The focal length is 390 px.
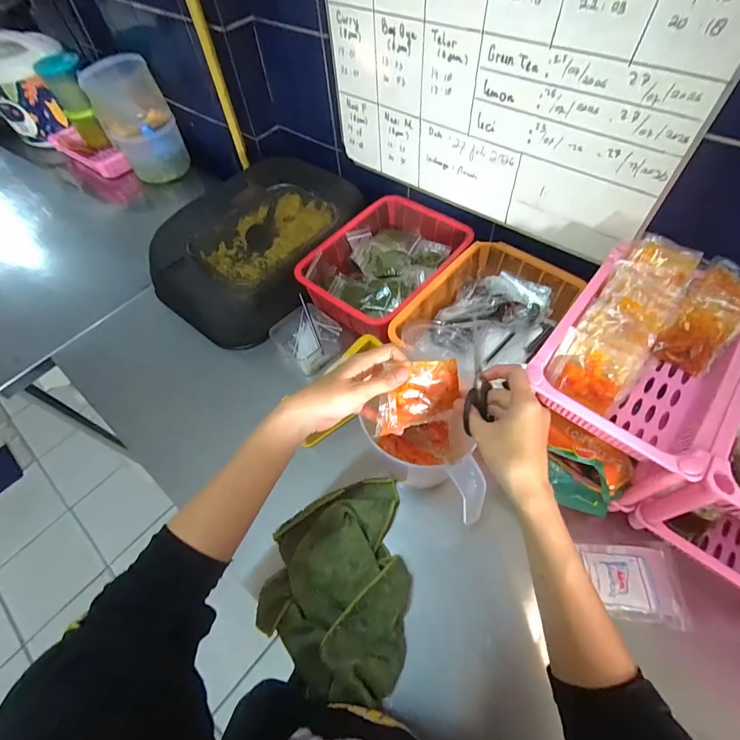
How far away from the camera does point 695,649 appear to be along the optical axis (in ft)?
1.873

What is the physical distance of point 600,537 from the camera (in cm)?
55.2

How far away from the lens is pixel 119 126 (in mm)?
987

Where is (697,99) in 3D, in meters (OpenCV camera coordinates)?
(0.361, -0.299, 0.426)

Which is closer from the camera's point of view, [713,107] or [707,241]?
[713,107]

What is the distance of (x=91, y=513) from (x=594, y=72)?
208.8 cm

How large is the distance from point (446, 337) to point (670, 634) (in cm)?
58.5

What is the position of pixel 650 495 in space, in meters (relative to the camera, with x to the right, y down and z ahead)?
(0.340, 0.153, 0.467)

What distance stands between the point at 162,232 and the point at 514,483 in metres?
0.813

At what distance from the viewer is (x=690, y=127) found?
445 mm

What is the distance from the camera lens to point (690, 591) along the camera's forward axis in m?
0.586

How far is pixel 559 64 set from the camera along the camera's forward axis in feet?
1.595

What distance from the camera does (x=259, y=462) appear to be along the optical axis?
1.193 ft

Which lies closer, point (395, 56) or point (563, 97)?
point (563, 97)

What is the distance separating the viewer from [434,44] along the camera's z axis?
1.869ft

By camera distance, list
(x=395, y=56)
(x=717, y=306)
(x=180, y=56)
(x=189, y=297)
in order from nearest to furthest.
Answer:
(x=717, y=306), (x=395, y=56), (x=189, y=297), (x=180, y=56)

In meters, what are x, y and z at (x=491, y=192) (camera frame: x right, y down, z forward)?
(0.211, -0.308, 0.668)

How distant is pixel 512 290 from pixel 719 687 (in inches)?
25.87

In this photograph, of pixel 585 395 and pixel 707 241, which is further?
pixel 707 241

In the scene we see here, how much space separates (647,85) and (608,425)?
39.5 centimetres

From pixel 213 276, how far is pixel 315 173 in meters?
0.447

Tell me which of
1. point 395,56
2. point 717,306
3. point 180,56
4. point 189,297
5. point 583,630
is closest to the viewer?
point 583,630

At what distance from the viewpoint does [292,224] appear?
0.880m
